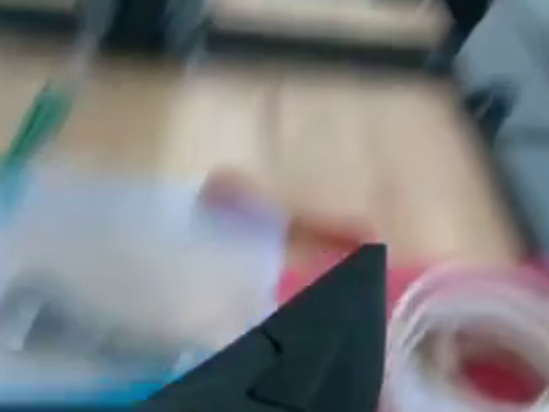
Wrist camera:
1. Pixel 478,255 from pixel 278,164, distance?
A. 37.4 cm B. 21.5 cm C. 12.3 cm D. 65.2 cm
B
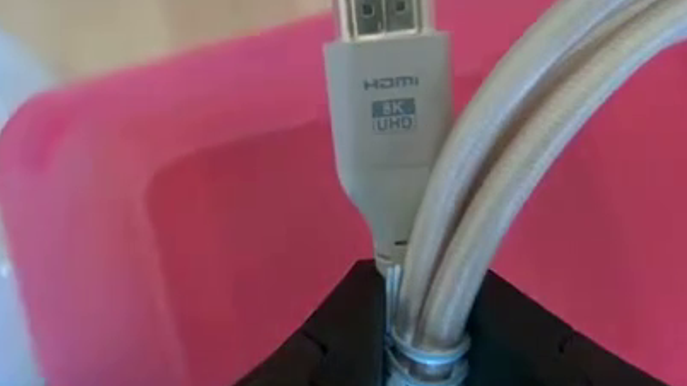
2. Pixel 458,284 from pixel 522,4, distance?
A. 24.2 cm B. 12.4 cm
B
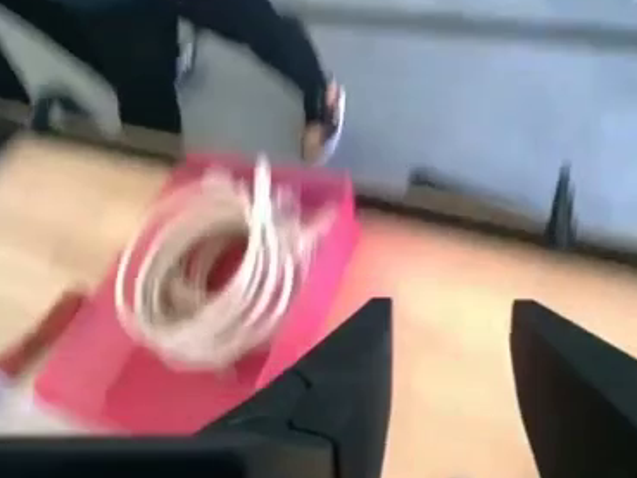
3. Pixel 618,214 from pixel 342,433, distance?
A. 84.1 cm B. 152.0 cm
B
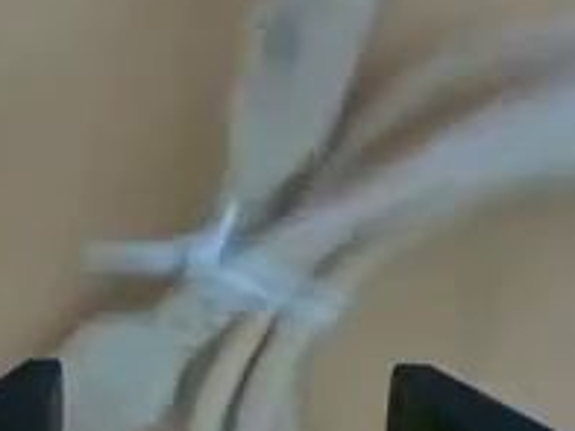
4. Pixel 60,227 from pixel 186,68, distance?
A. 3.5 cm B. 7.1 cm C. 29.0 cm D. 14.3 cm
A
